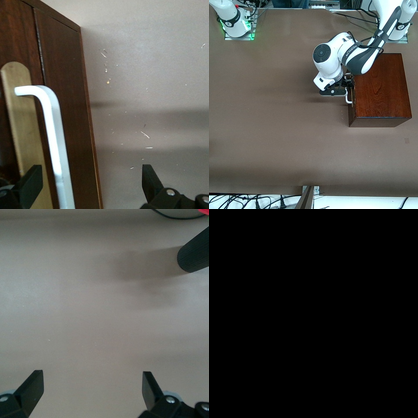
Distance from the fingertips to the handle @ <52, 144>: 5 cm.
